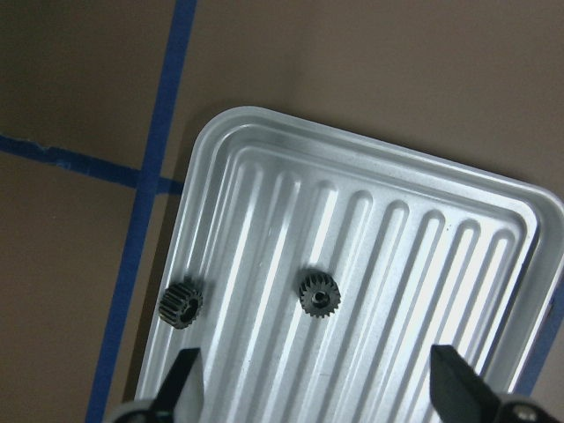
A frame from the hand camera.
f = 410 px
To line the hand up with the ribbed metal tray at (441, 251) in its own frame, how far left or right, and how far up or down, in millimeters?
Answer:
Right: 73 millimetres, up: 29 millimetres.
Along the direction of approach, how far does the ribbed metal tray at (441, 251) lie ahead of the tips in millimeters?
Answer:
About 65 millimetres.
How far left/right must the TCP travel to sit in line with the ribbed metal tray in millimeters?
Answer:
Right: 73 millimetres.
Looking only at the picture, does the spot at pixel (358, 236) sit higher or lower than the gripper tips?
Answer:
Higher.
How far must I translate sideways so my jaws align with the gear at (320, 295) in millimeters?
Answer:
Right: 8 millimetres.
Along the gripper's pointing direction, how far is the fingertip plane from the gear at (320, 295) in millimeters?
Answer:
About 60 millimetres.
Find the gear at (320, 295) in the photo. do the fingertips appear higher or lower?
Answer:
Lower.
